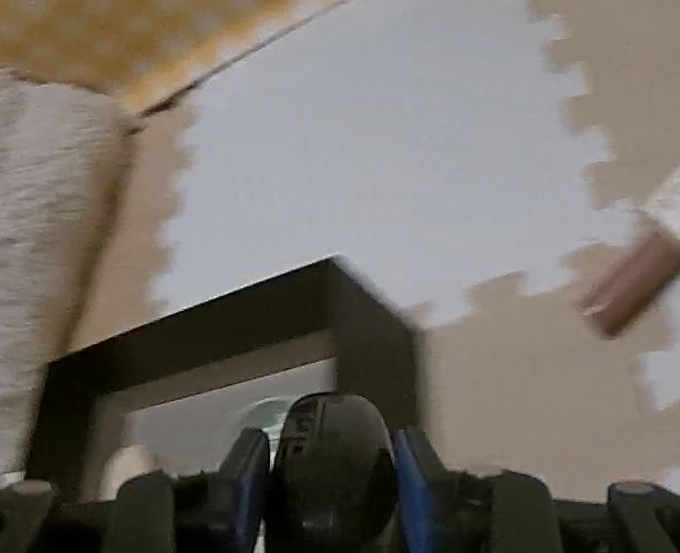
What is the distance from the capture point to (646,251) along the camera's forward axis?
24.8 cm

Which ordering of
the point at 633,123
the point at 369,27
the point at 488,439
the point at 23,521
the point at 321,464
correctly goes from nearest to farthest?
the point at 23,521, the point at 321,464, the point at 488,439, the point at 633,123, the point at 369,27

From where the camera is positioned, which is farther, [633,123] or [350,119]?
[350,119]

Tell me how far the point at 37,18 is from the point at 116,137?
12.3cm

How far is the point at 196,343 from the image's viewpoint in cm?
32.6

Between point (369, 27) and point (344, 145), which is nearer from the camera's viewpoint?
point (344, 145)

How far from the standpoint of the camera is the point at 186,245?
0.455 metres

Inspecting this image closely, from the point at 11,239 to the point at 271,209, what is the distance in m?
0.187

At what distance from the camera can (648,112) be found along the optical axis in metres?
0.297

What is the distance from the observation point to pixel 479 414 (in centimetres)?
27.6

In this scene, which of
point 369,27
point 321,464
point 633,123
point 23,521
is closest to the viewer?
point 23,521

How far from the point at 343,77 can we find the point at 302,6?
10.6 centimetres

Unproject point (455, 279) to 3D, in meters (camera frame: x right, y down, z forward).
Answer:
(0.053, 0.002, 0.317)

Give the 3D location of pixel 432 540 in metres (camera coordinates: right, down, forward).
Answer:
(0.013, 0.037, 0.092)

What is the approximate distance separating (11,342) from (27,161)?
0.134 metres

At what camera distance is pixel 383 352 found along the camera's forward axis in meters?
0.273

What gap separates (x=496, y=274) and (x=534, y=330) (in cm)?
3.6

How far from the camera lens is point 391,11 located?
1.497 ft

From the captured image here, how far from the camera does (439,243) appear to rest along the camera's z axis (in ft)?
1.092

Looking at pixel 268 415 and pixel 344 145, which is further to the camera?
pixel 344 145

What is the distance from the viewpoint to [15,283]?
0.438 m

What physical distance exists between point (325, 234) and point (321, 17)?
21.6cm

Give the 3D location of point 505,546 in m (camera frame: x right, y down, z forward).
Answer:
(0.019, 0.031, 0.074)
